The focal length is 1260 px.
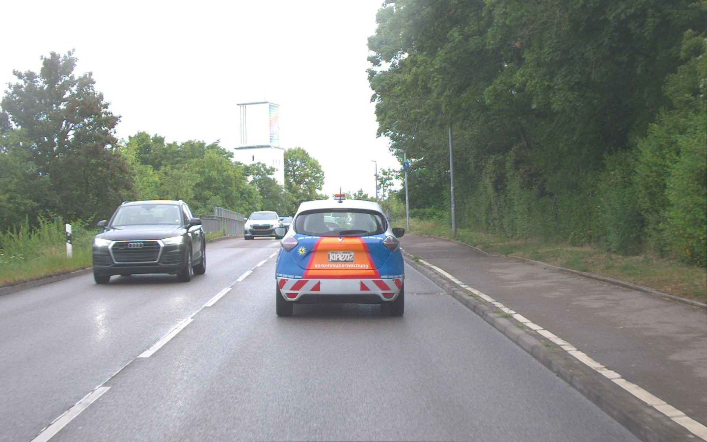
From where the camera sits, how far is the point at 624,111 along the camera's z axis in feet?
106

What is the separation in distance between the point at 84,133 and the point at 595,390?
103 ft

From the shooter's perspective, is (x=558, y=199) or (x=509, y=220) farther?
(x=509, y=220)

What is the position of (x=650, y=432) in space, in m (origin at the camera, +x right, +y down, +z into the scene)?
(1.87, 1.35, 7.91)

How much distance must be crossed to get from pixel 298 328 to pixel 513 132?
34072 mm

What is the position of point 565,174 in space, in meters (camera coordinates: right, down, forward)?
(6.19, -1.20, 36.42)

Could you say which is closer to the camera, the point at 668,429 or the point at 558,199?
the point at 668,429

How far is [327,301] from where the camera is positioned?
15.7 m

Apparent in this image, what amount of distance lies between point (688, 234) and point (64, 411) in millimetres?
13433

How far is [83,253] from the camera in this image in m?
30.3

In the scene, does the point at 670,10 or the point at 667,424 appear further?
the point at 670,10

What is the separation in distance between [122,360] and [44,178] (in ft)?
94.3

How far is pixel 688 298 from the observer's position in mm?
16140

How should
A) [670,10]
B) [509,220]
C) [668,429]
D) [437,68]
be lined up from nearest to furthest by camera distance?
[668,429]
[670,10]
[437,68]
[509,220]

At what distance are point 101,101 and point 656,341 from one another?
29.7 meters

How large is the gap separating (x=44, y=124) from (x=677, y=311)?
93.0ft

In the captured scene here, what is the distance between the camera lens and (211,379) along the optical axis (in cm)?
1076

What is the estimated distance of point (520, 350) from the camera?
1291 cm

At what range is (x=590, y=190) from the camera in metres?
33.5

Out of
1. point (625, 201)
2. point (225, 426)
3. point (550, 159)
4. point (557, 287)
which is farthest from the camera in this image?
point (550, 159)

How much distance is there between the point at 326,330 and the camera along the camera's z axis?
15481mm

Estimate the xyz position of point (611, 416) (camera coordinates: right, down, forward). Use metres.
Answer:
(1.83, 1.40, 8.87)

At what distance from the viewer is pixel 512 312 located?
1590 cm
